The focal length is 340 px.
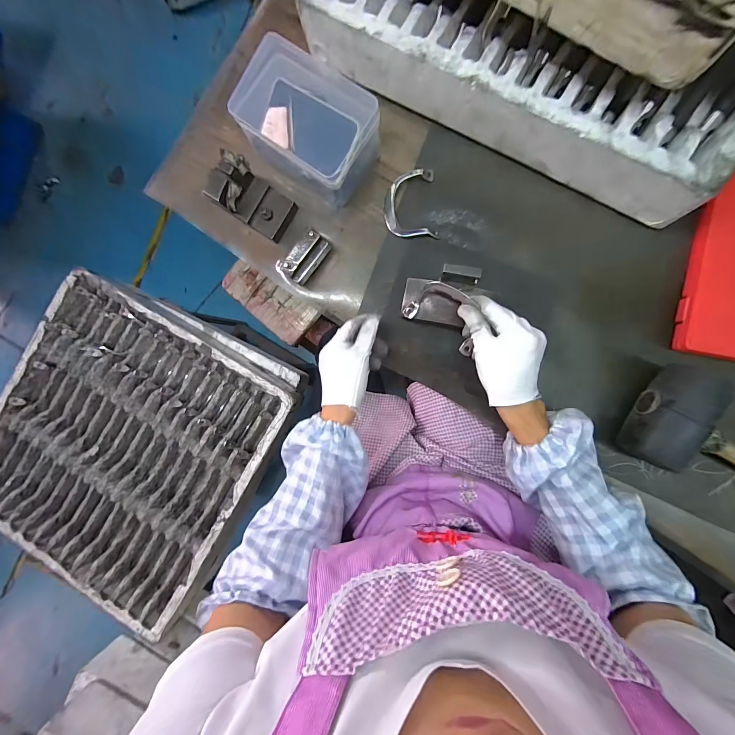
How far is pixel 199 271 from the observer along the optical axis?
4.704ft

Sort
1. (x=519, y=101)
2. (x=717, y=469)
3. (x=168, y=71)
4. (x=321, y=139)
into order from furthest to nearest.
(x=168, y=71) > (x=321, y=139) > (x=717, y=469) > (x=519, y=101)

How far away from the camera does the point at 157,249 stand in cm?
142.9

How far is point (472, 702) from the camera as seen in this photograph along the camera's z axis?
0.195 meters

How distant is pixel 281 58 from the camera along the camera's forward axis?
439 millimetres

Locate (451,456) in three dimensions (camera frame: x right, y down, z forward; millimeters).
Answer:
(124, 131, 498)

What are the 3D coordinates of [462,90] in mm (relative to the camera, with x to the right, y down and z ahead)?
(112, -329, 402)

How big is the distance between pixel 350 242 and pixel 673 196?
15.09 inches

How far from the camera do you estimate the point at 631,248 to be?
454 mm

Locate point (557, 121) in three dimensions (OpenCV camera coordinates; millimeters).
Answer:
(210, -272, 374)

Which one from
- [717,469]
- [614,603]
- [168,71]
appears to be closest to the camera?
[614,603]

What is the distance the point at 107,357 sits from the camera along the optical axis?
707 millimetres

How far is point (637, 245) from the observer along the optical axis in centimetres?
45.0

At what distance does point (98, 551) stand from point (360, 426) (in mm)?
619

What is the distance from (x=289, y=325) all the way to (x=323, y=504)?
0.628 meters

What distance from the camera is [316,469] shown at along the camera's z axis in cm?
38.6

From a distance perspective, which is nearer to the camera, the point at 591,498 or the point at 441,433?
the point at 591,498

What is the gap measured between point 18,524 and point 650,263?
3.980 ft

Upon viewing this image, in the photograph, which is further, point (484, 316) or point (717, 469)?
point (717, 469)

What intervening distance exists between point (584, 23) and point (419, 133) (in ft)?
0.741

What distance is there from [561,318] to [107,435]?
2.858 feet

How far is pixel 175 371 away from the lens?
705 mm

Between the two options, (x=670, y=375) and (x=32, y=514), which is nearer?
(x=670, y=375)
